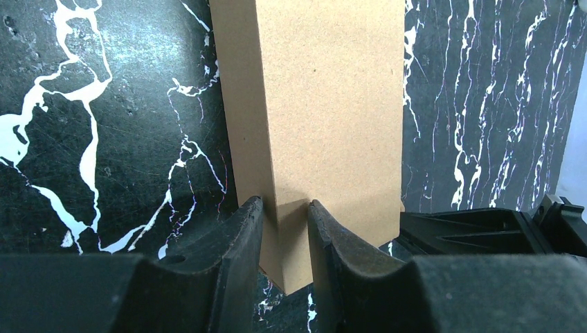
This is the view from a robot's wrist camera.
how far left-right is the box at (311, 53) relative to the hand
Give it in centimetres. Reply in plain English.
The off-center distance of the box at (311, 53) from the gripper centerline is 1.3 cm to the right.
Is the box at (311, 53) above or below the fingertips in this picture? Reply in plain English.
The box at (311, 53) appears above the fingertips in the picture.
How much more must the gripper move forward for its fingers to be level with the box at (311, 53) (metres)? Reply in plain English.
The approach depth from the fingertips to the box at (311, 53) is about 0.041 m.
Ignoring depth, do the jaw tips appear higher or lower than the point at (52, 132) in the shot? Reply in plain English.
In the shot, the jaw tips appear lower than the point at (52, 132).
